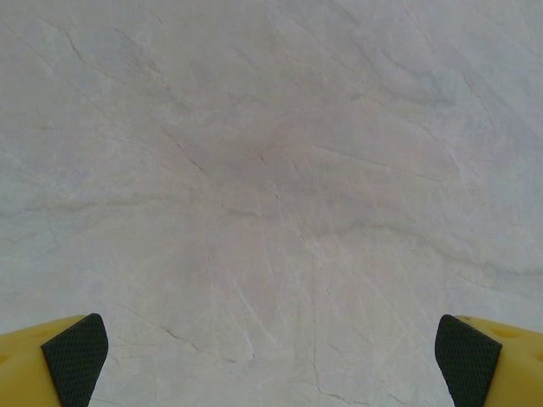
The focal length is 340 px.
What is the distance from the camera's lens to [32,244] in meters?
0.191

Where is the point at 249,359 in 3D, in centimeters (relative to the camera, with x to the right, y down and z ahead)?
(-1.3, 9.6, 20.7)

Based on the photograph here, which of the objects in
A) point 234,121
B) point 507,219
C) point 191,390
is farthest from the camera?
point 507,219

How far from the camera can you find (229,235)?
0.712 feet

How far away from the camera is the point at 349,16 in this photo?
10.53 inches

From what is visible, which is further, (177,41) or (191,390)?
(177,41)

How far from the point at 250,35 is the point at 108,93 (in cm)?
10.7

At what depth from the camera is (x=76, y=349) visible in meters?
0.079

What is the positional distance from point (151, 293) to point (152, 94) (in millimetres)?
127

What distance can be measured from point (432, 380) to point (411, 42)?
25.7 cm

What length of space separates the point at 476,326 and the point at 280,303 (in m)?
0.147

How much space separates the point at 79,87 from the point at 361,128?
7.60 inches

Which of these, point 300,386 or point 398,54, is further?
point 398,54

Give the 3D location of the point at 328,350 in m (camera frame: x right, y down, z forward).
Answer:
(0.037, 0.095, 0.219)

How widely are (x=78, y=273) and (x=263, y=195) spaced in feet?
0.396

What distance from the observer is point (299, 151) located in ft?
0.781

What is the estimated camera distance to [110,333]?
0.192m

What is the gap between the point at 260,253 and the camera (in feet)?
0.721

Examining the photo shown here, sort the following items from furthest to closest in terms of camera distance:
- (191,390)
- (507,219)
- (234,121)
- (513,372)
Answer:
(507,219), (234,121), (191,390), (513,372)

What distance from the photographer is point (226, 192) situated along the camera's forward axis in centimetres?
22.2

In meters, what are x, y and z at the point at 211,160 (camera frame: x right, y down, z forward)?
(-0.039, -0.028, 0.223)

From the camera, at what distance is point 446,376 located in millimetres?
89

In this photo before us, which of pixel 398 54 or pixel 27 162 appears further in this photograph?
pixel 398 54
